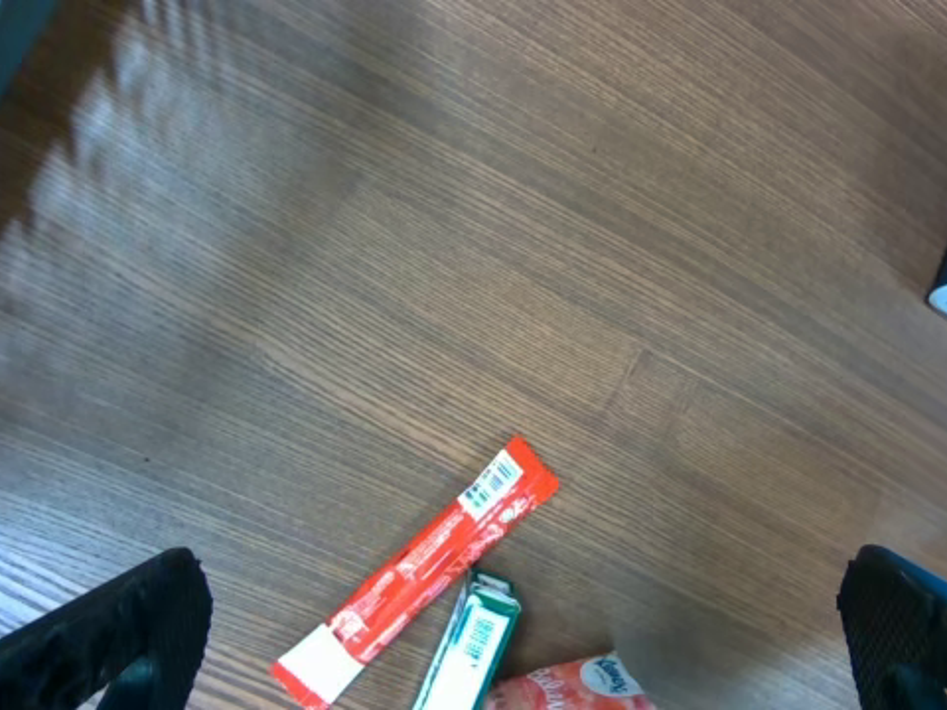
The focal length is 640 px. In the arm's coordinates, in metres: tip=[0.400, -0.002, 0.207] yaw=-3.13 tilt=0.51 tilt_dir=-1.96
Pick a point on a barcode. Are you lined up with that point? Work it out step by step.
Barcode: at (502, 472)
Where the gripper would land: (428, 431)
Error right in the picture ≈ 0.036 m
Error up in the picture ≈ -0.019 m
Picture right, in the arm's axes = (cos(yaw), sin(yaw)) = (cos(-3.13), sin(-3.13)) = (-1.000, -0.012)
Picture up, in the arm's axes = (-sin(yaw), cos(yaw)) = (0.012, -1.000)
Move = error right × picture right + error up × picture up = 0.036 × (-1.000, -0.012) + (-0.019) × (0.012, -1.000) = (-0.036, 0.019) m
New position = tip + move = (0.400, -0.002) + (-0.036, 0.019) = (0.364, 0.017) m
Distance to move = √((-0.036)² + 0.019²) = 0.041 m
Lined up (within 0.02 m)? 0.041 ≥ 0.02, so no
